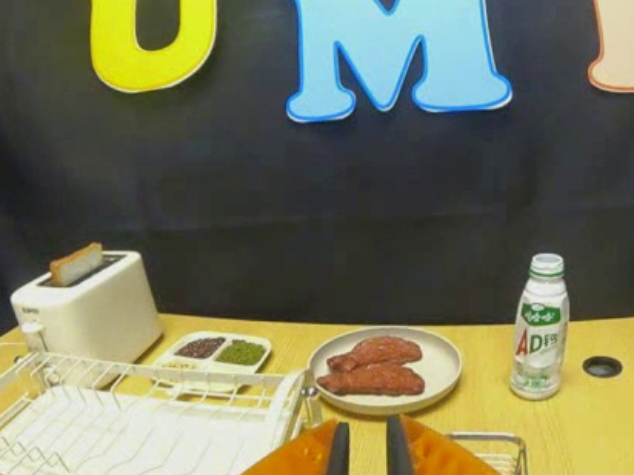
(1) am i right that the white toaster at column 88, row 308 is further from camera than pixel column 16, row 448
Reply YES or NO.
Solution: YES.
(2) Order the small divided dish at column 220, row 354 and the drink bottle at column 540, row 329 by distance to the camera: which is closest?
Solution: The drink bottle.
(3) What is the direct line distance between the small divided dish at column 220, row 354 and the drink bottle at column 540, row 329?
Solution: Just about 0.426 m.
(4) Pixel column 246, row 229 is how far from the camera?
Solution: Somewhere near 0.800 m.
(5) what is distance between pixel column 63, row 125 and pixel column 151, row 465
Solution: The distance is about 0.698 m.
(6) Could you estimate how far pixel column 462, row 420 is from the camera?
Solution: 0.496 m from the camera.
